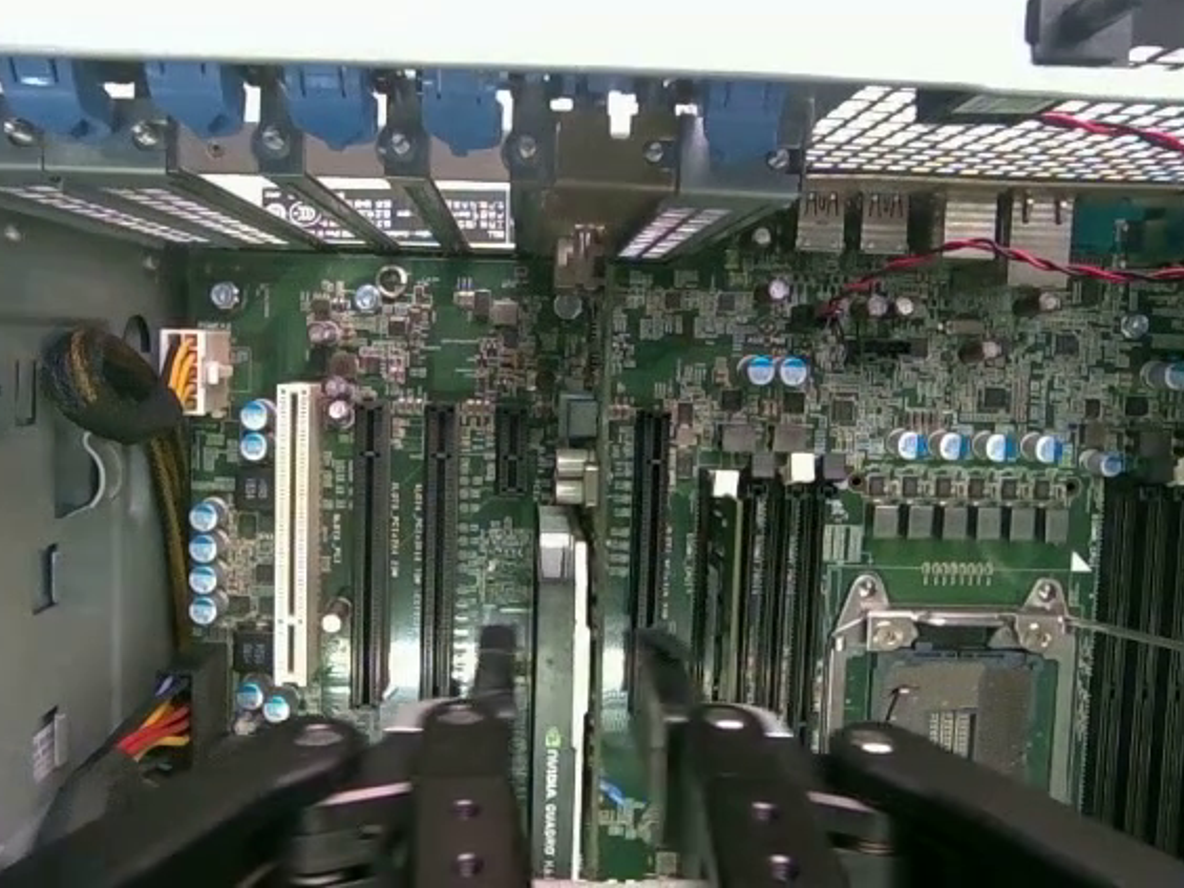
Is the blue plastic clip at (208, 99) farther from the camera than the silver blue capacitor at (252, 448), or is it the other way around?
silver blue capacitor
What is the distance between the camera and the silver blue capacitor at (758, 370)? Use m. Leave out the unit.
0.238
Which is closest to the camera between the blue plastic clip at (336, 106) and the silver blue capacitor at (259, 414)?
blue plastic clip
